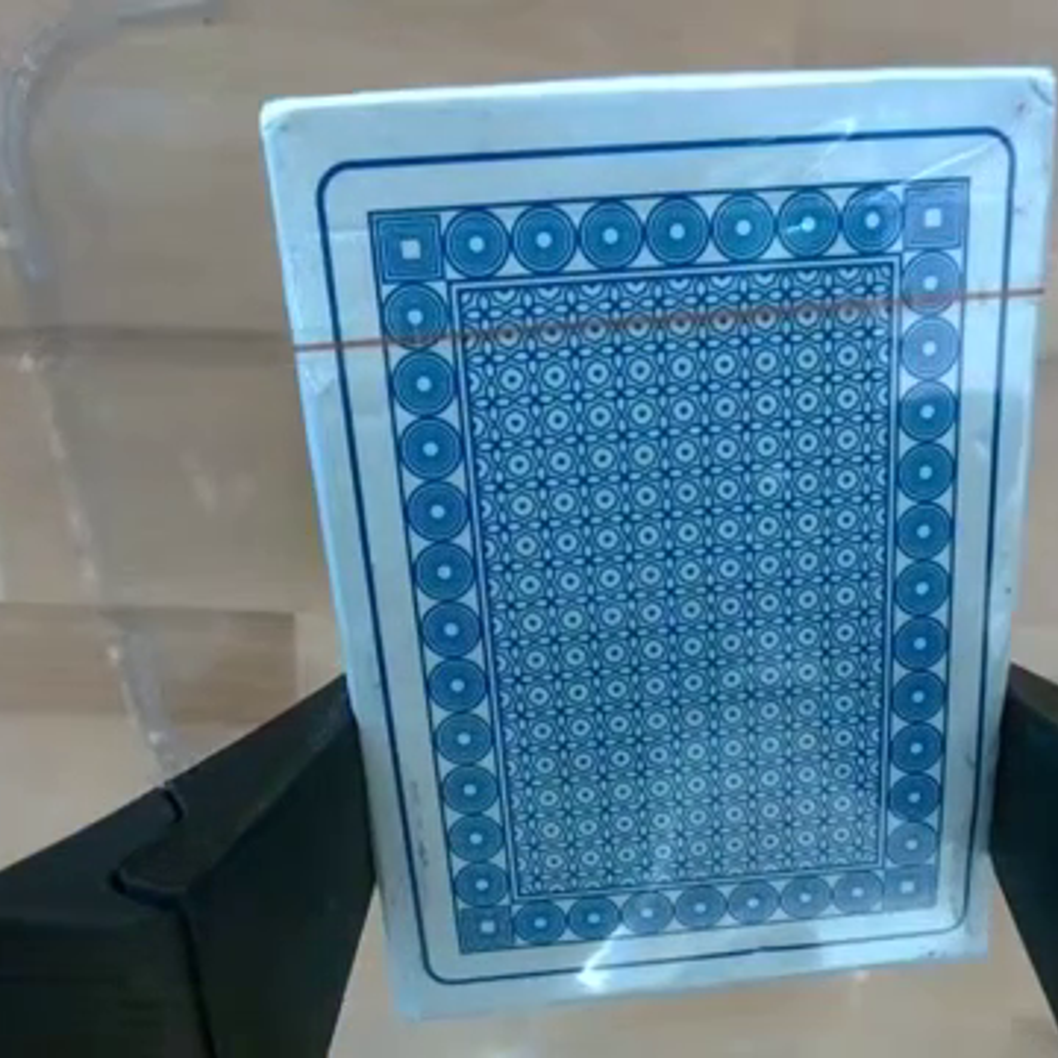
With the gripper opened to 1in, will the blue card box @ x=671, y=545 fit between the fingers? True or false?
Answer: False.
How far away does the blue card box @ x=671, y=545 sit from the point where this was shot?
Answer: 8.3cm.
